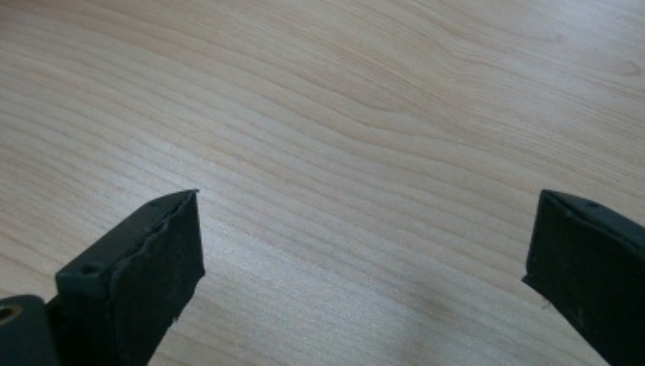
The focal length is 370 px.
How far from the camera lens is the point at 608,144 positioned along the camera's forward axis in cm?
16.8

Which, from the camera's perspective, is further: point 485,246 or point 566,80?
point 566,80

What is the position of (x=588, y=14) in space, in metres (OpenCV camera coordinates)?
(0.157, -0.099, 0.211)

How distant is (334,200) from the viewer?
0.458ft

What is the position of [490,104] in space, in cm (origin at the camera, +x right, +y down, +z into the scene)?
(7.9, -3.7, 17.0)

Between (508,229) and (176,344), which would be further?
(508,229)

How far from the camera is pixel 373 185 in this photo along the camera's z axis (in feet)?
0.474

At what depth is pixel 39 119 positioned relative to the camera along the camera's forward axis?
141 mm

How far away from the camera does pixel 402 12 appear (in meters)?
0.192

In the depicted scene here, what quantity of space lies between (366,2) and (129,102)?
126mm

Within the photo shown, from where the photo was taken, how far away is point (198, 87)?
156 millimetres

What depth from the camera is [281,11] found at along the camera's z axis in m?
0.183

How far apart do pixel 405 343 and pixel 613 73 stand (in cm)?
18.2

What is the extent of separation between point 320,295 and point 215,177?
0.190 ft

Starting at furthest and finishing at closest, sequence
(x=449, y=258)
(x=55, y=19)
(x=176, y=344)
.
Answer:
(x=55, y=19), (x=449, y=258), (x=176, y=344)

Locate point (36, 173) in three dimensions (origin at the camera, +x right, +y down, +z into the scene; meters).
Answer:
(-0.101, -0.003, 0.131)

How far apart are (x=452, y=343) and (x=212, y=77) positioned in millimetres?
140

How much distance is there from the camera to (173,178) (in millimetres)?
136

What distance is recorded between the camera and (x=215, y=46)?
16.7 cm

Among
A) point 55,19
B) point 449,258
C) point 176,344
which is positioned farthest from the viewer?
point 55,19

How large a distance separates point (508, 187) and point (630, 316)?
0.095 m

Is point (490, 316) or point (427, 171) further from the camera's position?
point (427, 171)

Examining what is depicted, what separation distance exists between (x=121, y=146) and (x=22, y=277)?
5.2 centimetres
